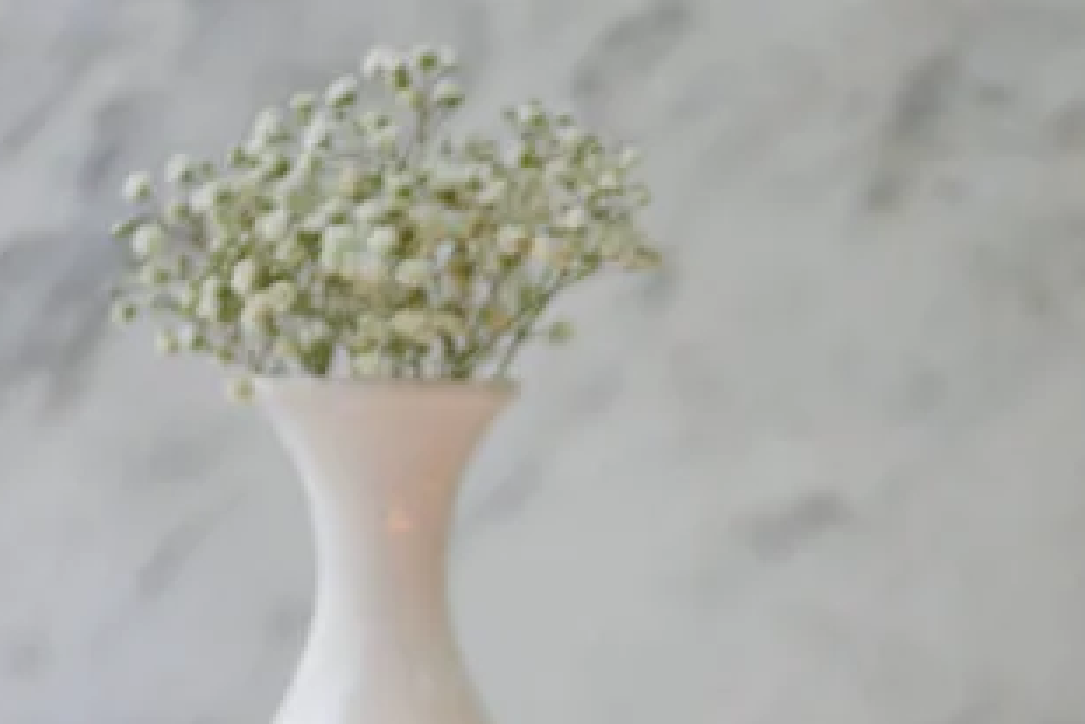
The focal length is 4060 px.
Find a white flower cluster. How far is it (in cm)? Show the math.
Position in the image: (376, 236)
Edges: (131, 271), (642, 201)
Apparent span = √((642 − 131)² + (271 − 201)²) = 516 px
Physical span ≈ 13.2 cm
Distance = focal length × physical span ÷ apparent span = 4060 × 13.2 ÷ 516 = 103.9 cm
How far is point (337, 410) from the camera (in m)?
1.039
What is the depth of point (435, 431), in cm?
105.0
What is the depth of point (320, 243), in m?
1.023
